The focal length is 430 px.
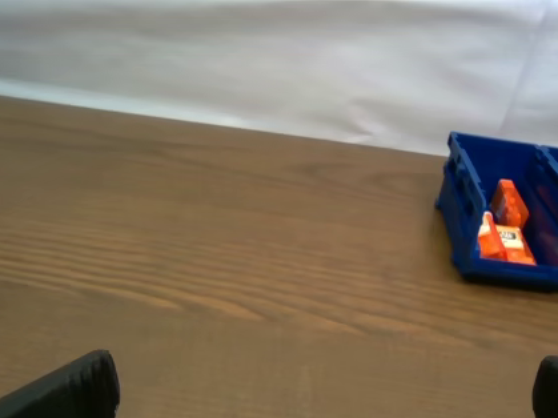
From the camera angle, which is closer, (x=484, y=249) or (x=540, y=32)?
(x=484, y=249)

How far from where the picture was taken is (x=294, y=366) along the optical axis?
0.947 feet

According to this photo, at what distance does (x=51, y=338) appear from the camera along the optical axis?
30.1 cm

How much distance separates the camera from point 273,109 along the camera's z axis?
23.73 inches

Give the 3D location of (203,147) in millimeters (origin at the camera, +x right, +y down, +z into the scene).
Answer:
(-96, -79, 569)

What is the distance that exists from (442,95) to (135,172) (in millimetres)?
392

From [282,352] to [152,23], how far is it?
1.516 feet

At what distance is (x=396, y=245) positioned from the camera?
41.1cm

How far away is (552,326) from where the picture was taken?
0.33 meters

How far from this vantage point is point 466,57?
521 millimetres

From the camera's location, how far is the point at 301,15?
534mm

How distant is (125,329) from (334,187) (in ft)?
0.92

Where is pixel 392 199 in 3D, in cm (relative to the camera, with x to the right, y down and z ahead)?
(13.0, -1.1, 48.5)

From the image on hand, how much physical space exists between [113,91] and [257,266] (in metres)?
0.39

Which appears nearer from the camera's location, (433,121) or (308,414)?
(308,414)

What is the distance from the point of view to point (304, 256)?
39.0 cm

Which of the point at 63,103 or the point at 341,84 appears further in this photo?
the point at 63,103
